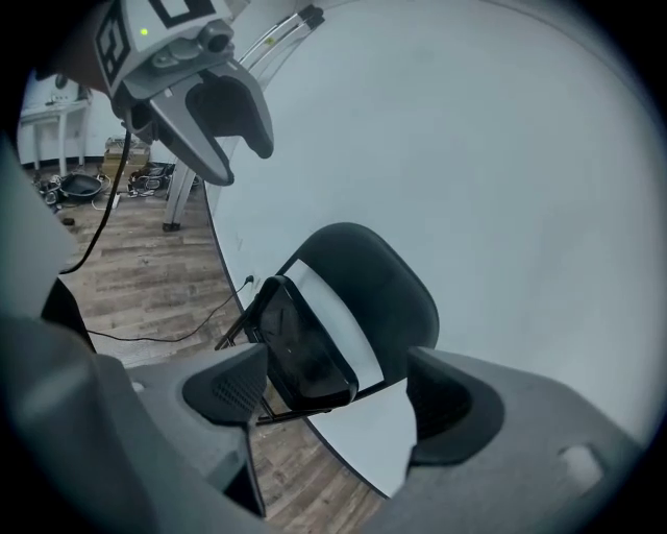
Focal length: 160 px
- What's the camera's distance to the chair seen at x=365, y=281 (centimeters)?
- ~38.5 centimeters
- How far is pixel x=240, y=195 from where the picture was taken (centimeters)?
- ~81.9 centimeters
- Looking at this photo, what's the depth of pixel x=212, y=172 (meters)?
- ~0.136 meters
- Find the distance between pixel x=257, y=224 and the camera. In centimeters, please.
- ~70.5 centimeters
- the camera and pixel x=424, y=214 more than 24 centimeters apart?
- Yes
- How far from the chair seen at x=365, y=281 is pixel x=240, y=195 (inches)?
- ~36.3 inches
